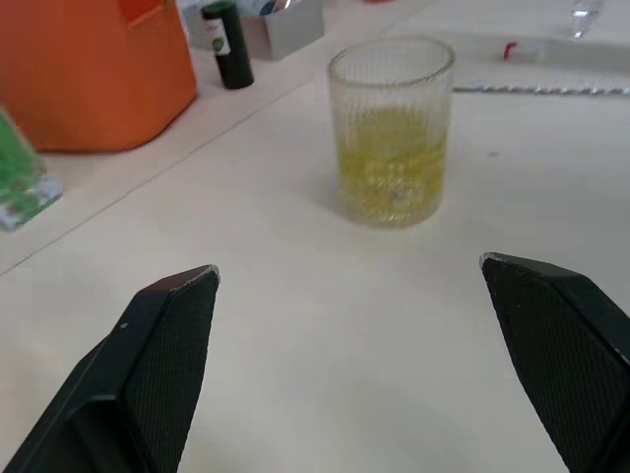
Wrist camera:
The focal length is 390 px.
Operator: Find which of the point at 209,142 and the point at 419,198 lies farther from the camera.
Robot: The point at 209,142.
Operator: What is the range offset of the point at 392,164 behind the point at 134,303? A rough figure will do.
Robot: 15 cm.
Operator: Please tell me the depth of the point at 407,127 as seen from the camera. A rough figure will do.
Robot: 20 cm.
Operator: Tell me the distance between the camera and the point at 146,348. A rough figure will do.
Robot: 6 cm.
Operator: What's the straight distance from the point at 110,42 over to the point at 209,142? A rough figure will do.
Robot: 11 cm.
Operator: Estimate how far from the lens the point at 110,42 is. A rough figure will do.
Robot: 31 cm.
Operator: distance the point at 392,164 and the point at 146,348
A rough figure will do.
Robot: 18 cm.
